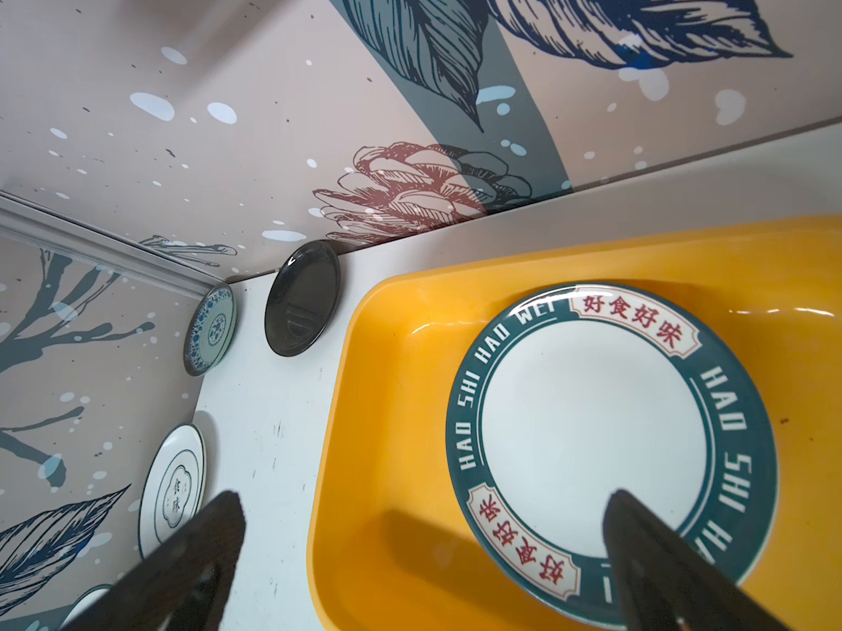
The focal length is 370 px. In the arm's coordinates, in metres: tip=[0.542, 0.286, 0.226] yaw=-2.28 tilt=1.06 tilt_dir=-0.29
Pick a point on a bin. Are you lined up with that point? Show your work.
Bin: pixel (837, 294)
Where the gripper would land if lowered straight down: (591, 497)
Gap right in the image ≈ 0.139 m
Gap up in the image ≈ 0.088 m
Image right, in the arm's axes = (cos(yaw), sin(yaw)) = (cos(-2.28), sin(-2.28)) = (-0.651, -0.759)
Image up, in the arm's axes = (-sin(yaw), cos(yaw)) = (0.759, -0.651)
Move = gap right × image right + gap up × image up = 0.139 × (-0.651, -0.759) + 0.088 × (0.759, -0.651) = (-0.024, -0.163) m
Goal = tip + move = (0.542, 0.286) + (-0.024, -0.163) = (0.518, 0.123) m
Distance to move = √((-0.024)² + (-0.163)²) = 0.165 m
Lined up (within 0.02 m)? 0.165 ≥ 0.02, so no
